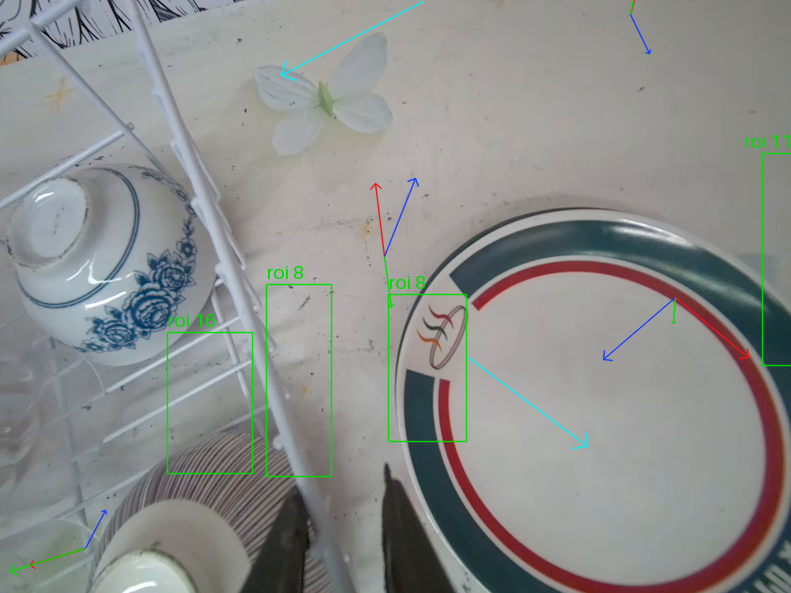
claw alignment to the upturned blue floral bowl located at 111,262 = Left by 10.9 cm; up by 2.7 cm
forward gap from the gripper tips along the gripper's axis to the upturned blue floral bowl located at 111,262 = 9.8 cm
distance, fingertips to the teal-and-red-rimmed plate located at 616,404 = 16.3 cm
